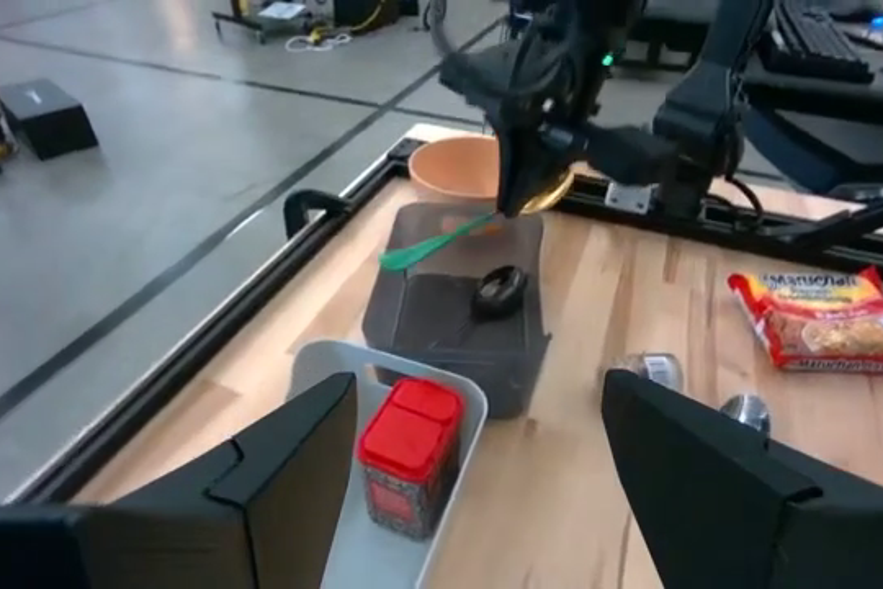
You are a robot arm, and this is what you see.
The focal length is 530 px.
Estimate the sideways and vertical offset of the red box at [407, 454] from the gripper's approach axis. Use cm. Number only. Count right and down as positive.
-2.6, 12.8
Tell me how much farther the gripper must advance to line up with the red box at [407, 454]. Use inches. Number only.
6.1
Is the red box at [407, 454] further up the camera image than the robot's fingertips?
no
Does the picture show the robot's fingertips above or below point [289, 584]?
above
